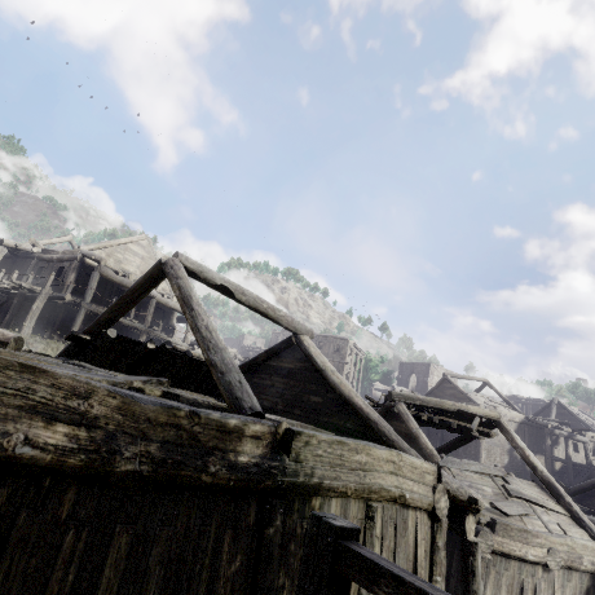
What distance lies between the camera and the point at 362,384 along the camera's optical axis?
65.4 metres

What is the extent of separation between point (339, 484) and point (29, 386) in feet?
15.3

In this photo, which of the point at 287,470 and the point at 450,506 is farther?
the point at 450,506

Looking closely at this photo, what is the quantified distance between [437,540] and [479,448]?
34.2m

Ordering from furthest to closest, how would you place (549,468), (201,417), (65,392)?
1. (549,468)
2. (201,417)
3. (65,392)

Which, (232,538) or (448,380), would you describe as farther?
(448,380)

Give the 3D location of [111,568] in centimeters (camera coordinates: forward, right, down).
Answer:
(412, -179, 257)

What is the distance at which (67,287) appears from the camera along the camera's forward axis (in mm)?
20831

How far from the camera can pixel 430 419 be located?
56.8ft

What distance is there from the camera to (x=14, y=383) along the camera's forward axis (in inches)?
138

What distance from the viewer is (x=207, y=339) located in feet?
24.3

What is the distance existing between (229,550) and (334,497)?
197cm

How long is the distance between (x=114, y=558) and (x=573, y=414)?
53666 millimetres

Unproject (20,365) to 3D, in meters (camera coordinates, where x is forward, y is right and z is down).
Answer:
(3.54, -2.45, 0.59)

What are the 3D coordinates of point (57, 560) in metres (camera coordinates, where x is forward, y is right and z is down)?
(3.77, -2.14, 2.31)

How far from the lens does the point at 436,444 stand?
44.1m

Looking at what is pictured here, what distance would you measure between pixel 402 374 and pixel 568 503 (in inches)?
2019

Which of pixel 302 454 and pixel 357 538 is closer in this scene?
pixel 357 538

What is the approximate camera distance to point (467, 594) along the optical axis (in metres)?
9.90

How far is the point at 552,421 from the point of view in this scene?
4354 centimetres

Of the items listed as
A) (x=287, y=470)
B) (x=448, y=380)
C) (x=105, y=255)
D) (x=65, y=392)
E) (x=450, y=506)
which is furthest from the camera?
(x=448, y=380)

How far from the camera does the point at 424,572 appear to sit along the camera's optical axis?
323 inches

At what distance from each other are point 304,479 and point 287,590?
1.31 m
